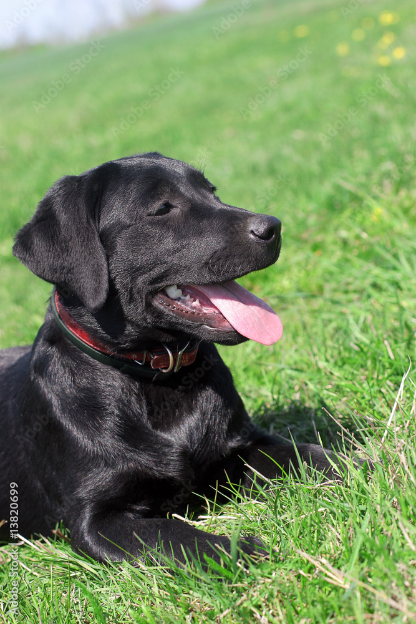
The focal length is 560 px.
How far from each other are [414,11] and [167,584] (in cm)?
1440

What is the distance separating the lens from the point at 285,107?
9742mm

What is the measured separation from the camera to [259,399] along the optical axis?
10.5 feet

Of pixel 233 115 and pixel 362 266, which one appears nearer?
pixel 362 266

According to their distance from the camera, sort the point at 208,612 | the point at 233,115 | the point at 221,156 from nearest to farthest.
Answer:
the point at 208,612, the point at 221,156, the point at 233,115

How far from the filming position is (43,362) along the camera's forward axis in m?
2.43

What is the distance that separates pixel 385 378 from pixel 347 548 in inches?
47.9

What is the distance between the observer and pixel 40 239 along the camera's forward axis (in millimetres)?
2205

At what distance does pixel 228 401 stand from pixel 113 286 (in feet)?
2.33

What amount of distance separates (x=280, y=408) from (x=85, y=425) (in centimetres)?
116

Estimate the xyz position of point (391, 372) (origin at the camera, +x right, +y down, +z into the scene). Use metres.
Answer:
(0.89, 0.29, 2.71)

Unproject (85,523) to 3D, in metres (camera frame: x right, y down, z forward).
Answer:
(-0.47, 0.81, 2.13)

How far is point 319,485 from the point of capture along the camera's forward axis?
75.5 inches

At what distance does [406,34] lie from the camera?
998cm

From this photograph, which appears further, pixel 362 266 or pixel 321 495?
pixel 362 266

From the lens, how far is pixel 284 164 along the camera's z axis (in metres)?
6.68

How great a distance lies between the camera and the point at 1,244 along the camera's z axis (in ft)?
24.4

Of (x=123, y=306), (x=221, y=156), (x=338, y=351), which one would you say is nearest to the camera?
(x=123, y=306)

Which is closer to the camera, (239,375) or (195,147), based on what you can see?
(239,375)

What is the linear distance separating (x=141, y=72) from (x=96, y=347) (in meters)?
16.5

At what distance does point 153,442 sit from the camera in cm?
227

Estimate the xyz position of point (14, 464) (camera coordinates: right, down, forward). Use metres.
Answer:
(-0.92, 0.72, 2.64)

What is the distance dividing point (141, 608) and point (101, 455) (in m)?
0.61
